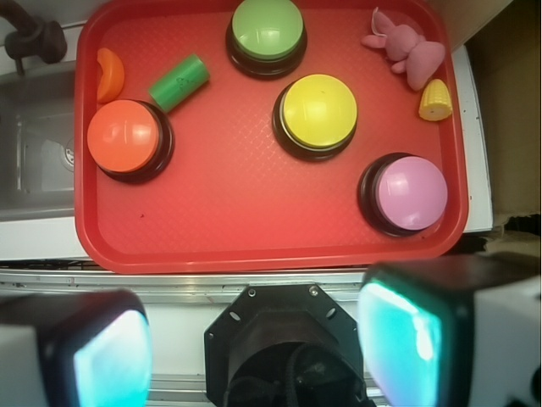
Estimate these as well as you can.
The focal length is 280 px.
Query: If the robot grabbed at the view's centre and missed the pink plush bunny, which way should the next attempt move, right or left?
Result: right
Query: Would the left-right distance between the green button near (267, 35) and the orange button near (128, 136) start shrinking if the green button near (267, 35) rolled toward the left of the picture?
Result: yes
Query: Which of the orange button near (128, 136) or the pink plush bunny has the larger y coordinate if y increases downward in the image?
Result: the orange button
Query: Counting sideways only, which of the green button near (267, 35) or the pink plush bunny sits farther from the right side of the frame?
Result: the green button
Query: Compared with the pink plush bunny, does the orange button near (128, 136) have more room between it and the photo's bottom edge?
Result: no
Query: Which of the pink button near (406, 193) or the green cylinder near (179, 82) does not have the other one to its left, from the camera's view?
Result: the green cylinder
